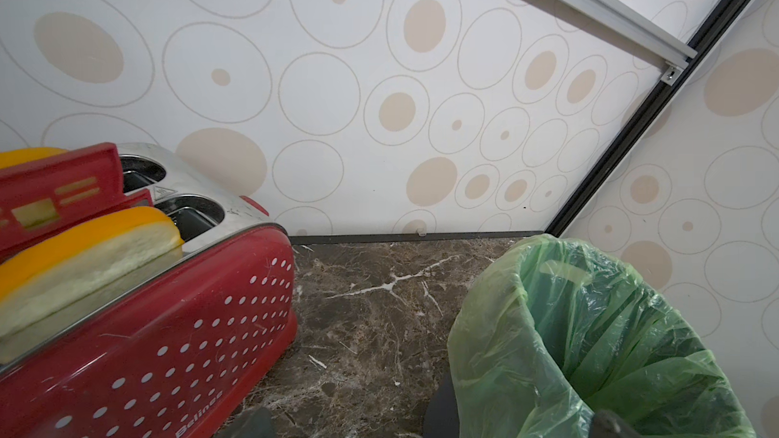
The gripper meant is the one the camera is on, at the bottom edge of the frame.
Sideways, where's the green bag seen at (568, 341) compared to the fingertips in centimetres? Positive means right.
16.0
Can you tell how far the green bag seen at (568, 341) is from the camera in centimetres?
36.8
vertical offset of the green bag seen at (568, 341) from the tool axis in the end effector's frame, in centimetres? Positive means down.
17.2
